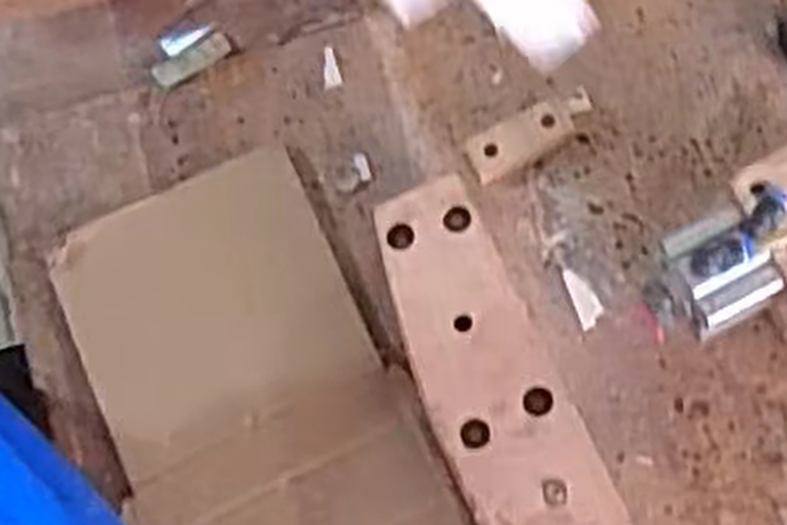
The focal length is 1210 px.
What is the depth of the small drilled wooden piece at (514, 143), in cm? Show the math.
Edges: (470, 169), (575, 114)
True size ≈ 7.0 cm
Size in pixels = √((575 - 470)² + (169 - 114)²) = 119 px
Depth = focal length × true size / size in pixels = 1210 × 7.0 / 119 = 71.2 cm
